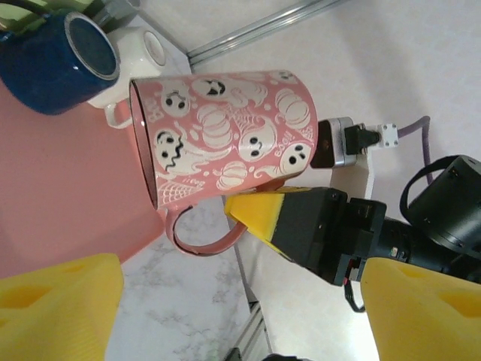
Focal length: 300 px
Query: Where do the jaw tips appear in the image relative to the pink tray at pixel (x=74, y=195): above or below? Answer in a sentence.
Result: The jaw tips appear below the pink tray at pixel (x=74, y=195) in the image.
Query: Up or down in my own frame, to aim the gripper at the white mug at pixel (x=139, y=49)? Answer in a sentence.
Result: In gripper coordinates, the vertical direction toward the white mug at pixel (x=139, y=49) is up.
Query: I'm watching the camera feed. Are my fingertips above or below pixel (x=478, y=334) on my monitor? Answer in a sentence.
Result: The fingertips appear above pixel (x=478, y=334) in the picture.
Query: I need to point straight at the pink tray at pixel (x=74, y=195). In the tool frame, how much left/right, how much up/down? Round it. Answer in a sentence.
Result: The sideways and vertical offset from the gripper's axis to the pink tray at pixel (x=74, y=195) is 19 centimetres left and 11 centimetres down.
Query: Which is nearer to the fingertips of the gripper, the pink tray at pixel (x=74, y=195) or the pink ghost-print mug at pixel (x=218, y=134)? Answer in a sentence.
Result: From the fingertips, the nearer of the pink tray and the pink ghost-print mug at pixel (x=218, y=134) is the pink ghost-print mug.
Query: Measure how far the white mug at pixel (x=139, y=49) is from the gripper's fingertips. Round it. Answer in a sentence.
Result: The distance from the fingertips to the white mug at pixel (x=139, y=49) is 34 centimetres.
